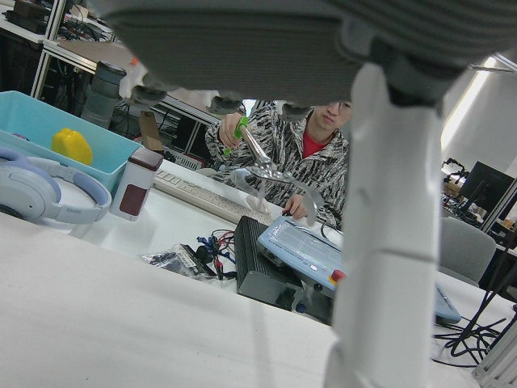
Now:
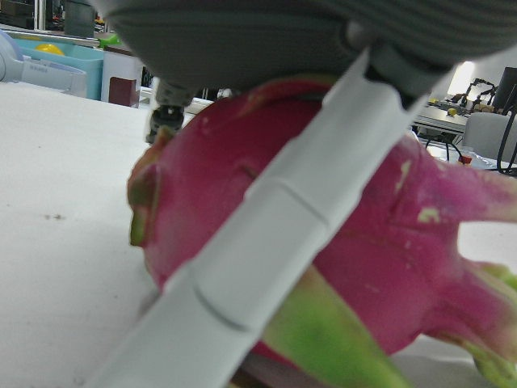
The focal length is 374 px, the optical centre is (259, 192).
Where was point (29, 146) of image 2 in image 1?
[76, 377]
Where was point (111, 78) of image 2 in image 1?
[128, 186]
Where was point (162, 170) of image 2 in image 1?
out of view
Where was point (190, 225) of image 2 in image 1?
out of view
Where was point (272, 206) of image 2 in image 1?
out of view
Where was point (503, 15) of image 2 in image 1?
on the gripper
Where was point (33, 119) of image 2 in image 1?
[74, 314]
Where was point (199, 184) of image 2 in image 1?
out of view
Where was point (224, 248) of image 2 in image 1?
out of view
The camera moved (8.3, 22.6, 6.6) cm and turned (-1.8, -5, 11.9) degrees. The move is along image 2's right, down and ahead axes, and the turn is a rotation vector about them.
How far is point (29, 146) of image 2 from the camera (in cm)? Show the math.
Same point in image 1: (76, 377)
Lens distortion: small
With the camera's turn undone = (76, 377) rotated by (1.8, 5, -11.9) degrees = (155, 386)
Parallax in y = 386 - 146 = 240 px
Pixels from centre = 386 - 192 = 194 px
Depth = (focal length · move down - pixels from centre · move ahead) / parallax = (374 · 22.6 - 194 · 6.6) / 240 = (8452.4 - 1280.4) / 240 = 7172 / 240 = 29.9 cm
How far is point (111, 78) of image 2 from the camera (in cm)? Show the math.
Same point in image 1: (128, 186)
Lens distortion: small
With the camera's turn undone = (128, 186) rotated by (1.8, 5, -11.9) degrees = (164, 198)
Parallax in y = 198 - 78 = 120 px
Pixels from centre = 198 - 192 = 6 px
Depth = (focal length · move down - pixels from centre · move ahead) / parallax = (374 · 22.6 - 6 · 6.6) / 120 = (8452.4 - 39.6) / 120 = 8412.8 / 120 = 70.1 cm
